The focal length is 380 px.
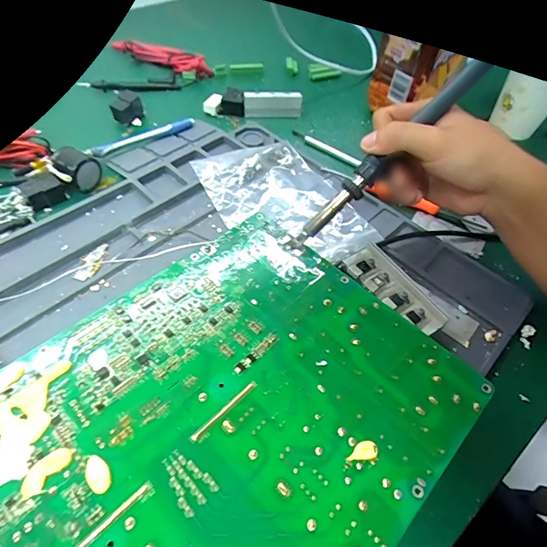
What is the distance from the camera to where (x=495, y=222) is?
301mm

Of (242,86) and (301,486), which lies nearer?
(301,486)

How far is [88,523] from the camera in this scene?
0.185 meters

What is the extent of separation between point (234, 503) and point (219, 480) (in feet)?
0.044

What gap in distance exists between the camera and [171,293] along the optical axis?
27.2cm

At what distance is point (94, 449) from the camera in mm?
206

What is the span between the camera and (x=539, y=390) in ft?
0.922

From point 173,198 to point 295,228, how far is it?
125 millimetres

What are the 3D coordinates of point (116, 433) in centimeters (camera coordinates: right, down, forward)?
(-8.7, 8.8, 21.2)

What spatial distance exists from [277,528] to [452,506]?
0.382 ft

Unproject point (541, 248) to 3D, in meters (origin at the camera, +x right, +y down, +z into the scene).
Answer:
(0.199, -0.018, 0.285)

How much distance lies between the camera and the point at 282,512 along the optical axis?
0.194 m

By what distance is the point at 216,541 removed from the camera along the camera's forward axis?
184 millimetres

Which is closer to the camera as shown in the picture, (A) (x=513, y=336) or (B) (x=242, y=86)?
(A) (x=513, y=336)

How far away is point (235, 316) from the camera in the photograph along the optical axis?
264 millimetres

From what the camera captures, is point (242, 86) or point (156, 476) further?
point (242, 86)

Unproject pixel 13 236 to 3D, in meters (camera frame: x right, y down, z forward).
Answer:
(-0.232, -0.033, 0.343)

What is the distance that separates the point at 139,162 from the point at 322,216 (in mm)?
217

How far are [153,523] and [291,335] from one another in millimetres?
128

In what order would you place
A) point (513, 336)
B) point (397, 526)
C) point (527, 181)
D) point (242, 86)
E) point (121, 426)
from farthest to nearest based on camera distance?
point (242, 86) → point (513, 336) → point (527, 181) → point (121, 426) → point (397, 526)

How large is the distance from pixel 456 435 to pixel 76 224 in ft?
1.144

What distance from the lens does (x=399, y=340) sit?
261mm

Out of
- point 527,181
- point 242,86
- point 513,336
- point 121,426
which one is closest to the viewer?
point 121,426
